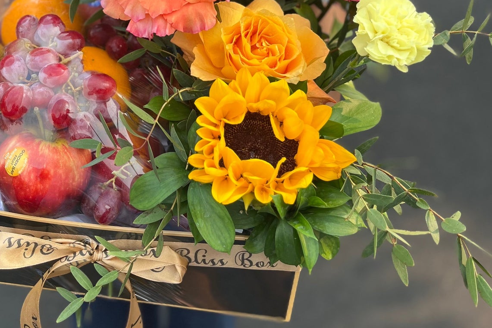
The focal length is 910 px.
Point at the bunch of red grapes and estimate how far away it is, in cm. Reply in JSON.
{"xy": [61, 100], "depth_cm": 71.5}
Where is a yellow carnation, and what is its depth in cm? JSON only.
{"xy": [392, 30], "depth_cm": 65.0}
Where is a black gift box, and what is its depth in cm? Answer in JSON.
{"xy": [200, 285], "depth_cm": 76.0}
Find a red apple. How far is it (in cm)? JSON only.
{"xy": [40, 175], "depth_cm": 70.0}
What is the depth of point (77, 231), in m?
0.718
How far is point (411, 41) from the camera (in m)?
0.656
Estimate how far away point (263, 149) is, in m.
0.660
